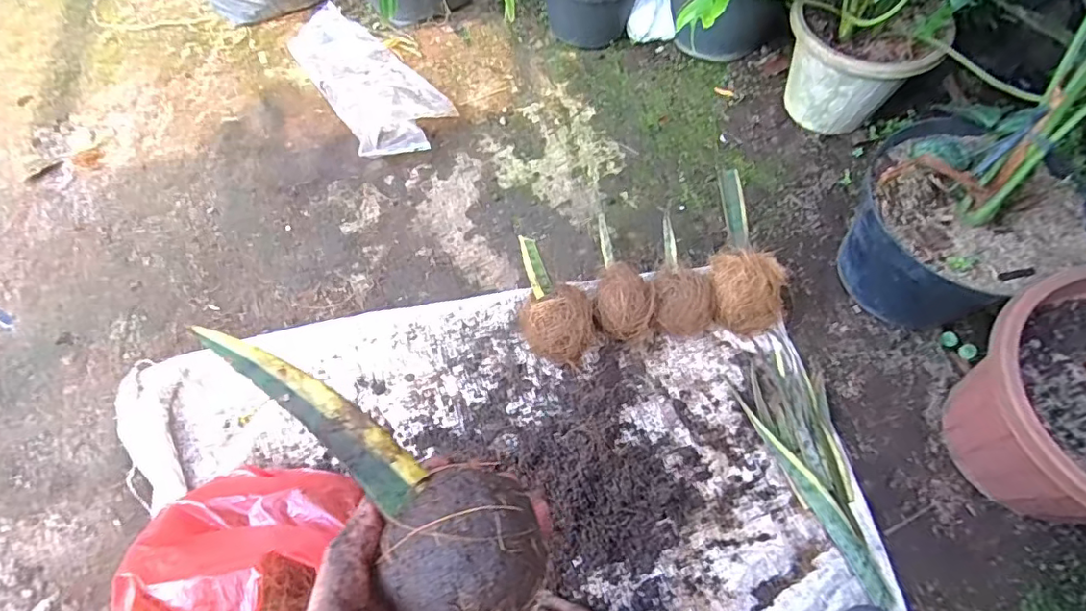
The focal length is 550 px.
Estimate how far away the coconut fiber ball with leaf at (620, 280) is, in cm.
82.3
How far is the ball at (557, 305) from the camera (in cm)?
76.8
